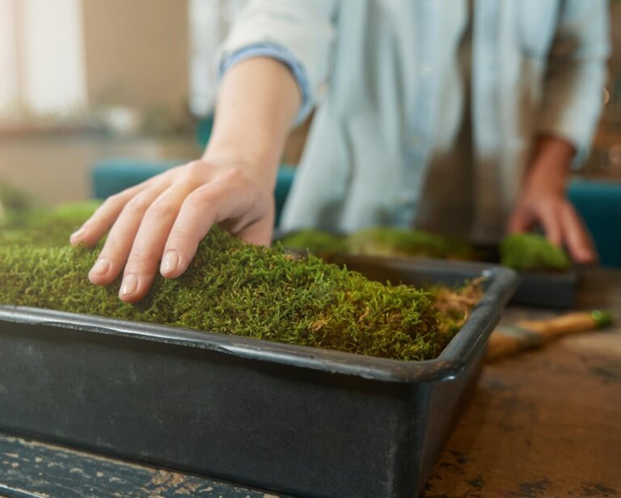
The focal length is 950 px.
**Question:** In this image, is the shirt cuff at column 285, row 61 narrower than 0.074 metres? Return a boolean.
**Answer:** false

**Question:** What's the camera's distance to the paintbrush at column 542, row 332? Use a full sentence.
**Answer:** Seen from the camera, the paintbrush at column 542, row 332 lies at a depth of 100.5 centimetres.

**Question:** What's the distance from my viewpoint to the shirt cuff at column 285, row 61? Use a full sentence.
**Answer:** The camera is separated from the shirt cuff at column 285, row 61 by 105.4 centimetres.

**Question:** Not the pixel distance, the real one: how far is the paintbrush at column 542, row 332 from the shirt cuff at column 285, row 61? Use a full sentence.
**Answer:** The distance from the paintbrush at column 542, row 332 to the shirt cuff at column 285, row 61 is 40.8 centimetres.

